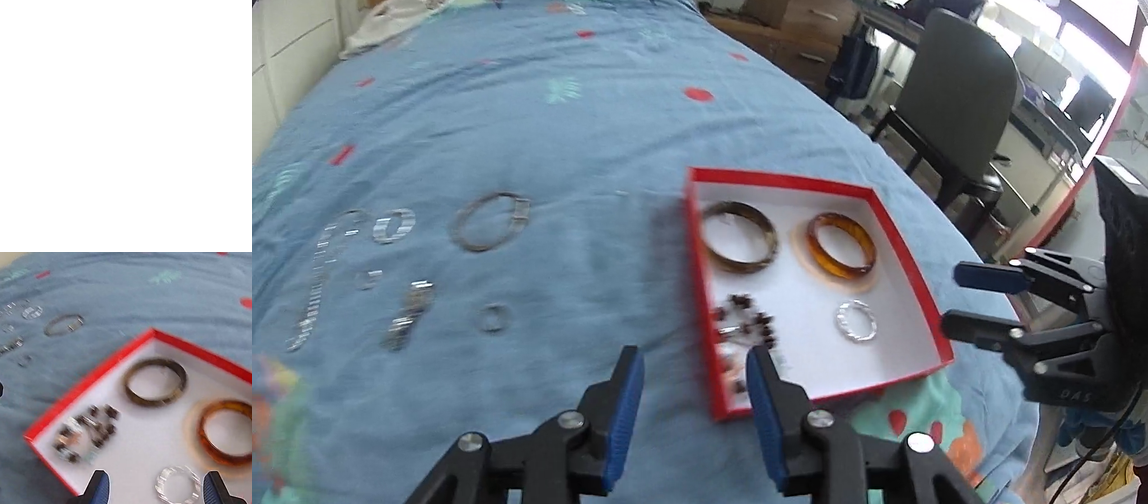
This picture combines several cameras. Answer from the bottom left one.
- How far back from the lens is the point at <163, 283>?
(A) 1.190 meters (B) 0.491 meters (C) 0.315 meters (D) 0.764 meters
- B
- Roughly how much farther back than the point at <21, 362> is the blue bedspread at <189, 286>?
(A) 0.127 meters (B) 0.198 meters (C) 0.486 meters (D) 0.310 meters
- A
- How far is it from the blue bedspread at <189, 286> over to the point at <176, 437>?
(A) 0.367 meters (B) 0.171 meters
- A
